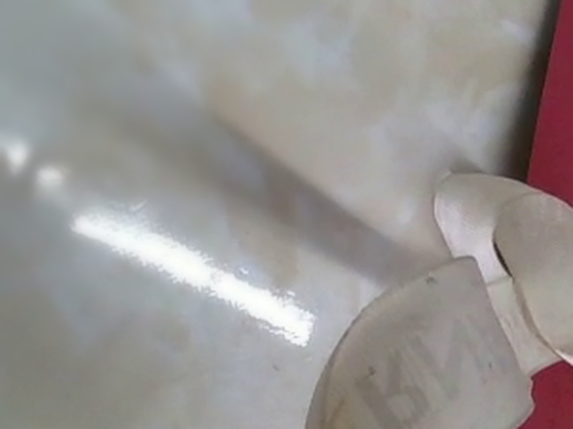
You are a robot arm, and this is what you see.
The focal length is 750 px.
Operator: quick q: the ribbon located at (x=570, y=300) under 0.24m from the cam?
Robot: yep
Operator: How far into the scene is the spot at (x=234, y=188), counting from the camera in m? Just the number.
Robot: 0.164
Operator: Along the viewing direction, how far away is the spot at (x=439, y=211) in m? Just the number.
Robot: 0.192
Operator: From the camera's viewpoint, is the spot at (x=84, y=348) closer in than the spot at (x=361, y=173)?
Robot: yep
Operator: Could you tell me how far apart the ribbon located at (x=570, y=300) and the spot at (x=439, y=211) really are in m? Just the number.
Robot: 0.043
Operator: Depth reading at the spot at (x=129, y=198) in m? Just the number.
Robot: 0.152
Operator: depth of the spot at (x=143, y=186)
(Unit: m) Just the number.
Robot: 0.153
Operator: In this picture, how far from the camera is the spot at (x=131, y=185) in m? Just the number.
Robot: 0.152
